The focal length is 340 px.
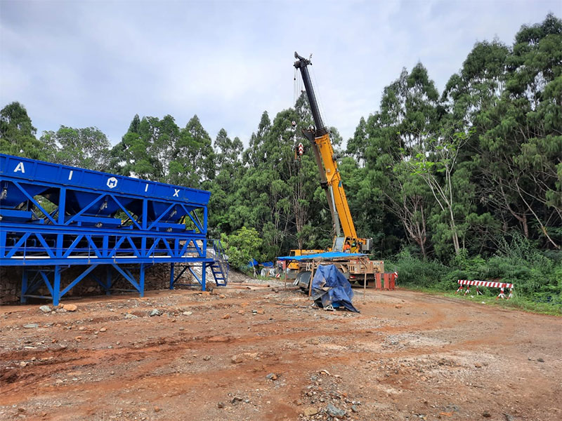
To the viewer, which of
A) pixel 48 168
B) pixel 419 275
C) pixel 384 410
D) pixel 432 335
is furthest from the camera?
pixel 419 275

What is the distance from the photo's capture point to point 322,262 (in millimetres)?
17188

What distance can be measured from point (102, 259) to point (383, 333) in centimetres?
1073

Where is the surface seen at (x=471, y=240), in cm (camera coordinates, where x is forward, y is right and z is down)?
(2252, 1268, 199)

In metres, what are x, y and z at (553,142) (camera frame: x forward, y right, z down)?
(16.69, 13.46, -3.39)

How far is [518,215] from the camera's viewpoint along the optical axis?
21609mm

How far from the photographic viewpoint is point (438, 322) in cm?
1003

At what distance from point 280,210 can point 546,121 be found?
2103 centimetres

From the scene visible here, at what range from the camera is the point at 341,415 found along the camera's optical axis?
392 cm

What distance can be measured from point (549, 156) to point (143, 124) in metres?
38.3

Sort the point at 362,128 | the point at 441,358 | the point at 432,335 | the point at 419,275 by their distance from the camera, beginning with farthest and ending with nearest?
1. the point at 362,128
2. the point at 419,275
3. the point at 432,335
4. the point at 441,358

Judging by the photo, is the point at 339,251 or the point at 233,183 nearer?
the point at 339,251

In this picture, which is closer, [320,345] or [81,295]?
[320,345]

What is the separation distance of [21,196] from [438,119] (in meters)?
26.2

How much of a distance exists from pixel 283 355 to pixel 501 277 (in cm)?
1602

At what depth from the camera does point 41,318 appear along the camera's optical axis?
9930mm

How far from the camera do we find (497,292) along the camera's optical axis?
1633 centimetres

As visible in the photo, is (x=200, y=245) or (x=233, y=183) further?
(x=233, y=183)

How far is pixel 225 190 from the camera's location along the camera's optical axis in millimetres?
40562

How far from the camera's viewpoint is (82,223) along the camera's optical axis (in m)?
13.9

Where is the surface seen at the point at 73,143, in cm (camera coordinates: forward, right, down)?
(3453, -2124, -687)

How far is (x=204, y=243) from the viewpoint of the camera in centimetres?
1741

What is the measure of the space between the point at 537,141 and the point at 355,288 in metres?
12.5
